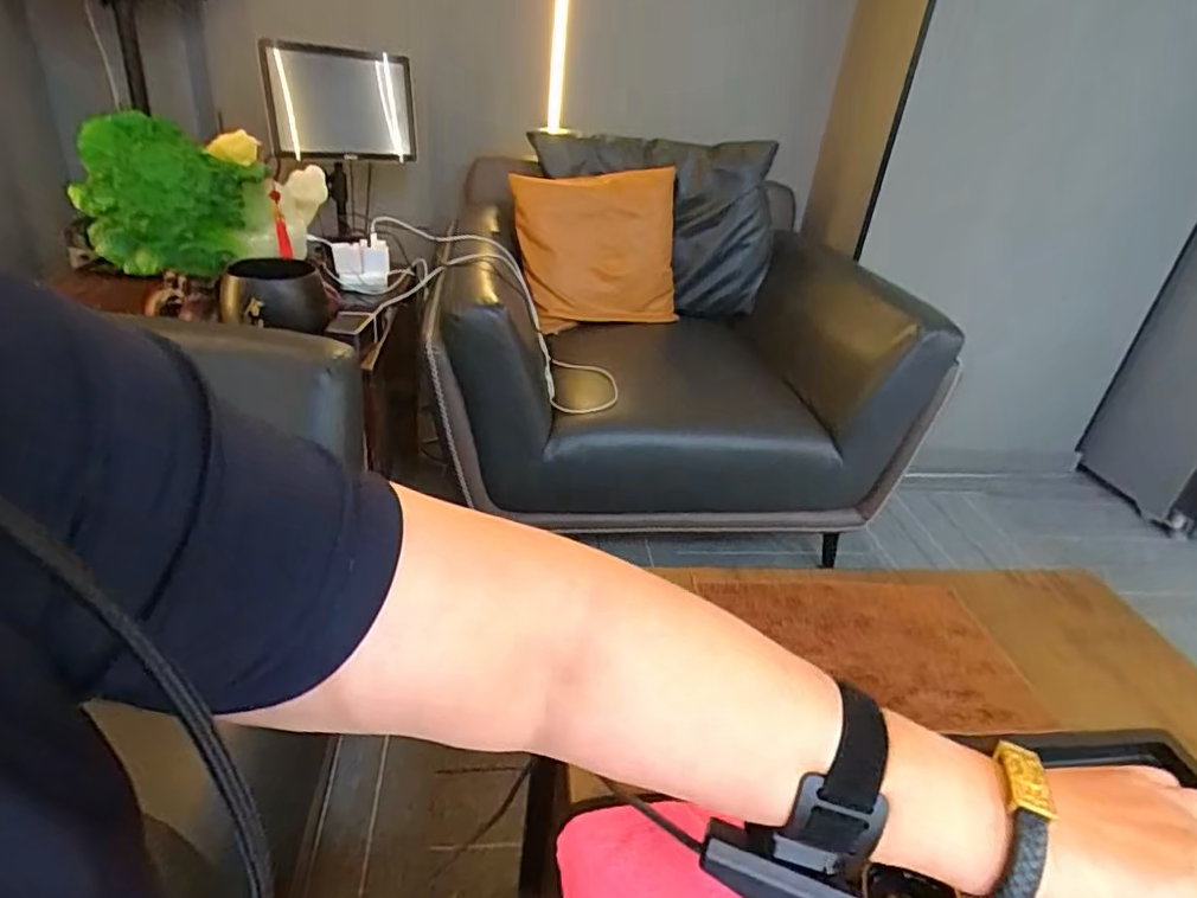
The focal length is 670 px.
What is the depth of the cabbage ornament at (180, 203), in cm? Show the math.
Edges: (66, 188), (308, 235)
Actual size ~ 35.7 cm
Apparent size = sqrt((308 - 66)**2 + (235 - 188)**2) = 247 px
Depth = focal length * actual size / apparent size = 670 * 35.7 / 247 = 96.8 cm
